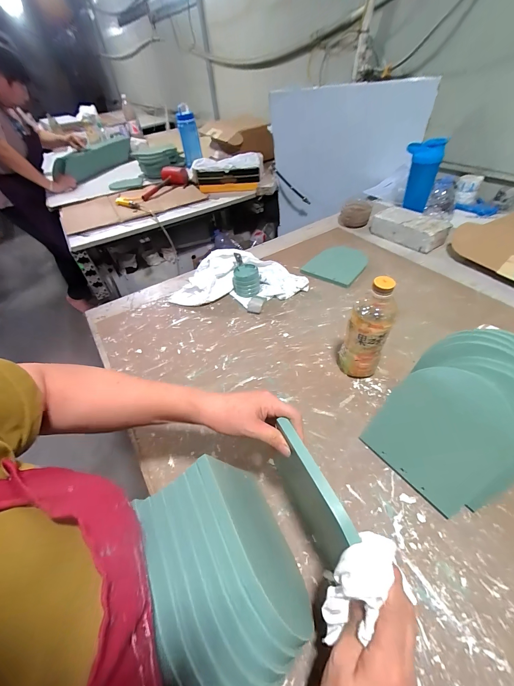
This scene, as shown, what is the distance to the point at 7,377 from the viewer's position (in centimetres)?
26.3

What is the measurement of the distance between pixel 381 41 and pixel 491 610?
164.3 centimetres

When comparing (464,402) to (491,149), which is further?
(491,149)

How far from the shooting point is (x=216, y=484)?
0.29 meters

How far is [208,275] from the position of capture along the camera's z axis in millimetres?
788

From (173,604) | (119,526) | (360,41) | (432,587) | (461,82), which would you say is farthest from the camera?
(360,41)

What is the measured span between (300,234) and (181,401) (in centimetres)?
86.7

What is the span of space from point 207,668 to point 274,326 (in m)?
0.55

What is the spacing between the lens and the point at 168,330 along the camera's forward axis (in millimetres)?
690

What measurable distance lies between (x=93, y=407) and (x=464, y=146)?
1.55 meters

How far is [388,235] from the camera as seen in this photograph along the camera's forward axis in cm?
92.6

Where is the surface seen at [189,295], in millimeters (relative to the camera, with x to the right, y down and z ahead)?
(-186, -131, 777)

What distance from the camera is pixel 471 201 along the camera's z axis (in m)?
1.03

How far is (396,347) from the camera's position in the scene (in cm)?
59.5

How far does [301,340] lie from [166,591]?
48.0 centimetres

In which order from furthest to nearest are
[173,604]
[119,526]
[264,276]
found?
[264,276], [173,604], [119,526]

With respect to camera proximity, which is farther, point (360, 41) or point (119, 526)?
point (360, 41)

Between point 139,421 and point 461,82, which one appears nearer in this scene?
point 139,421

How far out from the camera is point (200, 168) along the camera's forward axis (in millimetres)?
1487

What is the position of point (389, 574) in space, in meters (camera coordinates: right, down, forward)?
(0.112, 0.196, 0.239)

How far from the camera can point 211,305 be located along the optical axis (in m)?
0.75

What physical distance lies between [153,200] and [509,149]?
5.232ft

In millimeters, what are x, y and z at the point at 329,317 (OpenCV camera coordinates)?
(172, -60, 671)
